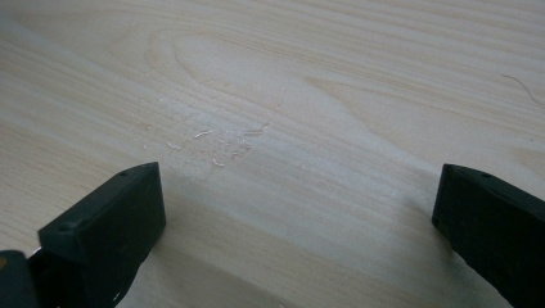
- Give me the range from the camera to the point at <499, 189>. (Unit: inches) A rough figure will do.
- Roughly 3 inches.
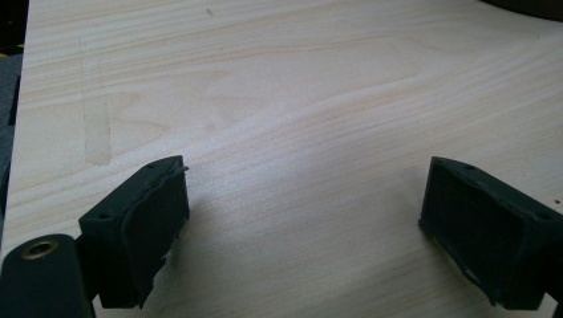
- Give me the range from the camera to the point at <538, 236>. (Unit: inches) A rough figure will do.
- Roughly 2 inches.
